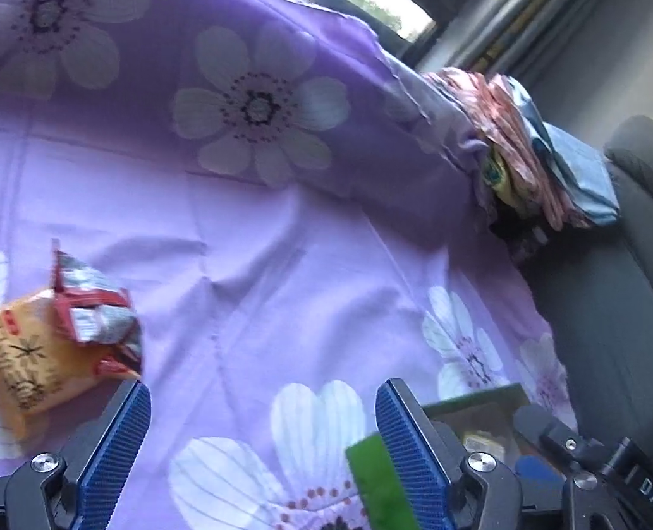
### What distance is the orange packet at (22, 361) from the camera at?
145 millimetres

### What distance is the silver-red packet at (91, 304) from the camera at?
178 millimetres

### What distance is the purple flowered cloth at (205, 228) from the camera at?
329 millimetres

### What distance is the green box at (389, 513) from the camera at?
223 millimetres

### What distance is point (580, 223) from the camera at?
711 millimetres

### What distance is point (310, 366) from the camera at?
301 millimetres

